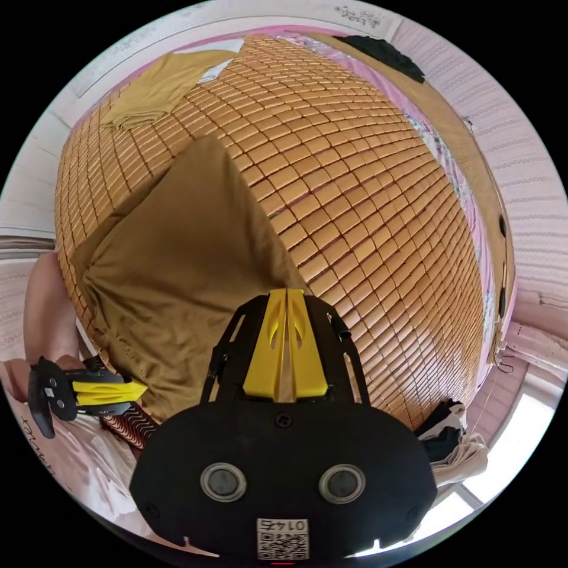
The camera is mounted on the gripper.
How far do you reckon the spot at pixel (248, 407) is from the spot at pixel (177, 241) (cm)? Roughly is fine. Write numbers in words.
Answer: Nineteen centimetres
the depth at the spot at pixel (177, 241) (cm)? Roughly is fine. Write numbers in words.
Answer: Seventeen centimetres
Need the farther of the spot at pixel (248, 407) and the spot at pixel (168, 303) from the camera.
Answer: The spot at pixel (168, 303)
